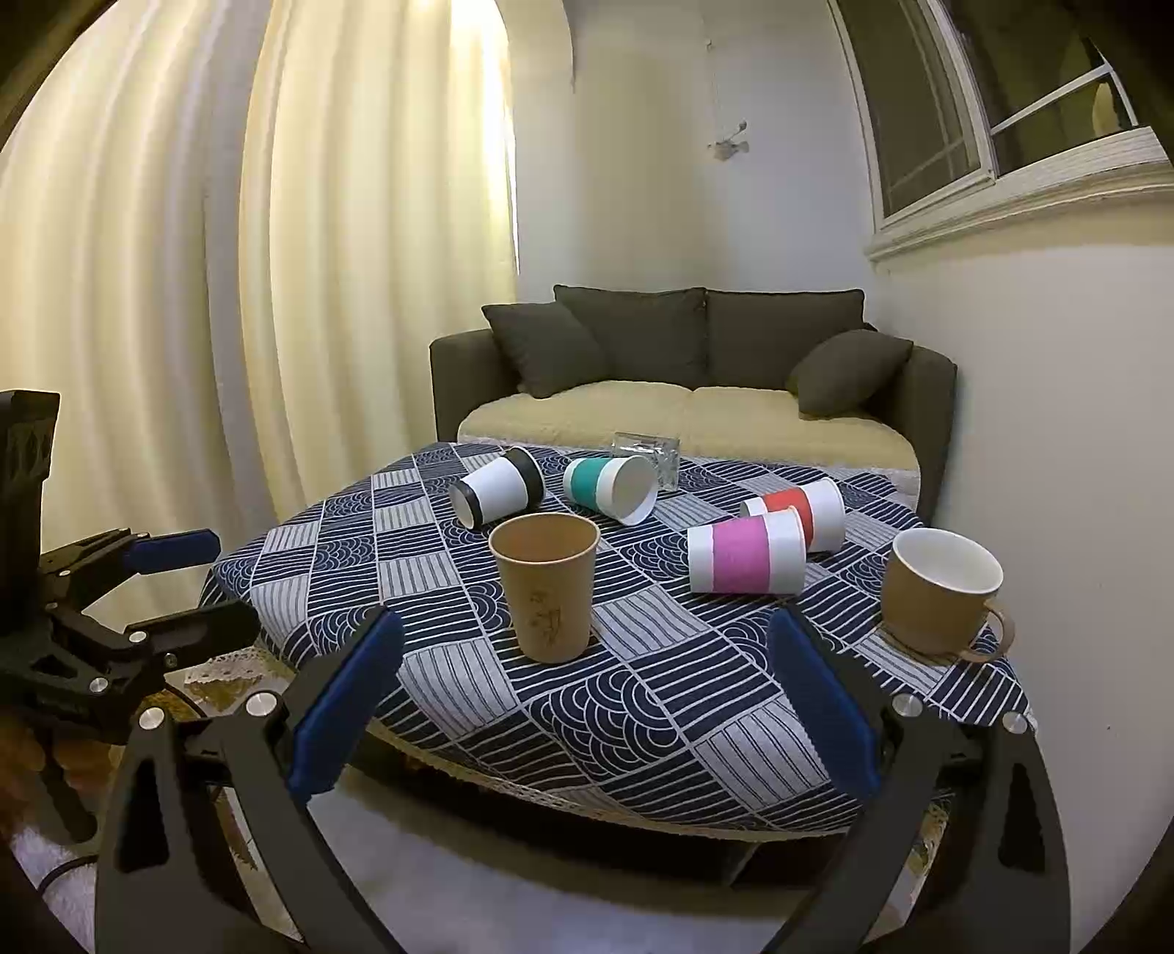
Sweeping a sheet leftward across the whole view, which ends up covered last: the brown paper cup at [540, 584] or the brown mug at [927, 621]?

the brown paper cup

Using a depth slice that isolates whichever of the brown paper cup at [540, 584] and the teal-banded cup at [617, 488] is nearer, would the slice contain the teal-banded cup at [617, 488]?

no

If I want to set a napkin beside the teal-banded cup at [617, 488] on the side away from the brown mug, which side of the teal-banded cup at [617, 488] is that in the image, left or right?

left

Which would a tape measure from the camera show a bigger reading for, the brown mug or the teal-banded cup at [617, 488]?

the teal-banded cup

